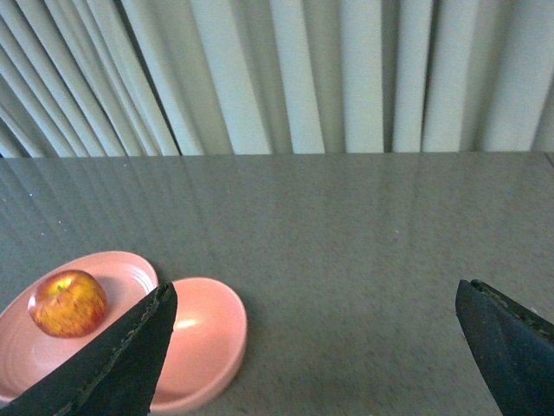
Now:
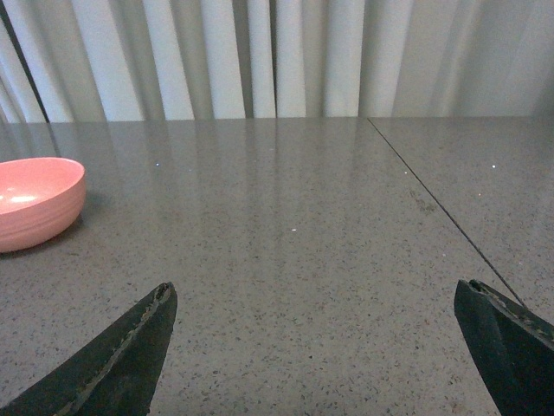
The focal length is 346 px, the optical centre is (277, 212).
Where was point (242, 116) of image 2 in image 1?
[380, 150]
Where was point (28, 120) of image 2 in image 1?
[164, 153]
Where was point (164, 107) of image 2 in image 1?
[292, 139]
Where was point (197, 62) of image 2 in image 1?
[332, 92]
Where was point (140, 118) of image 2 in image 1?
[267, 150]
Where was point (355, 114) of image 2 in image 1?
[526, 149]
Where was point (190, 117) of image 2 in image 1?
[321, 150]
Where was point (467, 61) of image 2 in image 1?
out of view
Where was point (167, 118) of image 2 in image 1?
[295, 151]
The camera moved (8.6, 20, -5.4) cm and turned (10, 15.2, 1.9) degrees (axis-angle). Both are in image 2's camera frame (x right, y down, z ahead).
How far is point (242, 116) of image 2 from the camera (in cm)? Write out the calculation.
Same point in image 1: (380, 150)
Lens distortion: small
With the camera's turn undone = (380, 150) rotated by (-10, -15.2, -1.9) degrees = (283, 211)
Parallax in y = 211 − 116 = 95 px
Pixels from centre = 211 − 212 = -1 px
Depth = (focal length × move down − pixels from centre × move ahead) / parallax = (346 × 20 − (-1) × (-5.4)) / 95 = (6920 − 5.4) / 95 = 6914.6 / 95 = 72.8 cm
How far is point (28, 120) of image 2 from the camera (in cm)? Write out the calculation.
Same point in image 1: (164, 153)
Lens distortion: small
With the camera's turn undone = (164, 153) rotated by (-10, -15.2, -1.9) degrees = (51, 216)
Parallax in y = 216 − 120 = 96 px
Pixels from centre = 216 − 212 = 4 px
Depth = (focal length × move down − pixels from centre × move ahead) / parallax = (346 × 20 − 4 × (-5.4)) / 96 = (6920 − (-21.6)) / 96 = 6941.6 / 96 = 72.3 cm
